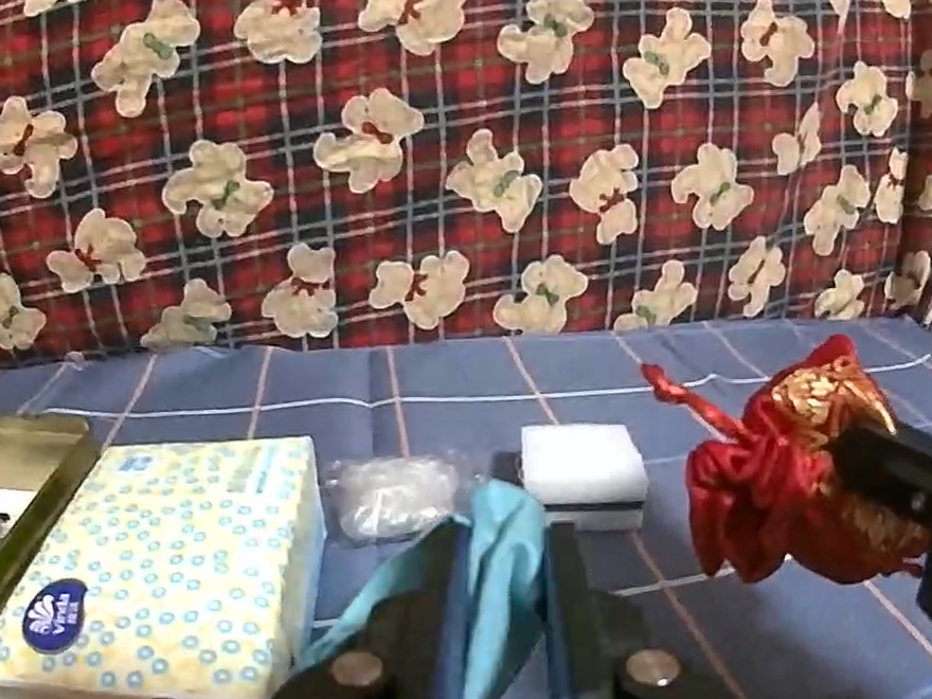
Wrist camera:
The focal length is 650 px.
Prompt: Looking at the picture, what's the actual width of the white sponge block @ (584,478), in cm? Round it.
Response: 6 cm.

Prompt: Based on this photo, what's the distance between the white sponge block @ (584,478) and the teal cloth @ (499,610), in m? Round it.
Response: 0.18 m.

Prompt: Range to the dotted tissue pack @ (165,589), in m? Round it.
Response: 0.16 m.

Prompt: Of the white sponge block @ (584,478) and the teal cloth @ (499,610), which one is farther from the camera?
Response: The white sponge block.

